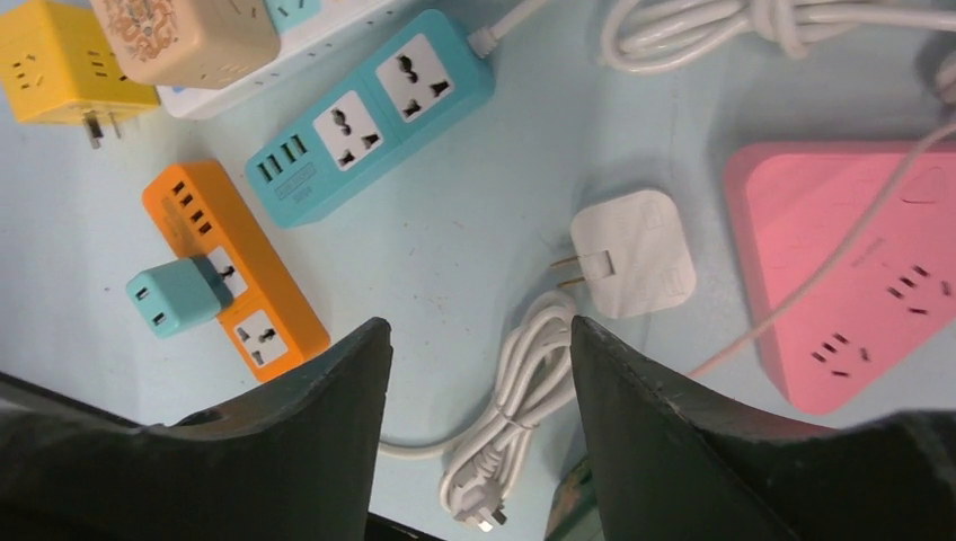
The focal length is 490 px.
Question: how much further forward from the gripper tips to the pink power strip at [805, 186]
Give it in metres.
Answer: 0.074 m.

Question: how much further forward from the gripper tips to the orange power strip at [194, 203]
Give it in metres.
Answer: 0.154 m.

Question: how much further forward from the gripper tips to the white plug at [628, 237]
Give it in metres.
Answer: 0.095 m.

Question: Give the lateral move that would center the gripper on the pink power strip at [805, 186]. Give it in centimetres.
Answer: For the pink power strip at [805, 186]: 13.6 cm right.

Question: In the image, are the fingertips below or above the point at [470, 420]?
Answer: In the image, the fingertips are above the point at [470, 420].

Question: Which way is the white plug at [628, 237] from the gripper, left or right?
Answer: For the white plug at [628, 237], it's right.

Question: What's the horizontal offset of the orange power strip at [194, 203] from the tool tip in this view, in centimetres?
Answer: 18.9 cm left, roughly.

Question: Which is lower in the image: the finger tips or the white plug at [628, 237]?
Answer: The finger tips are lower in the image.

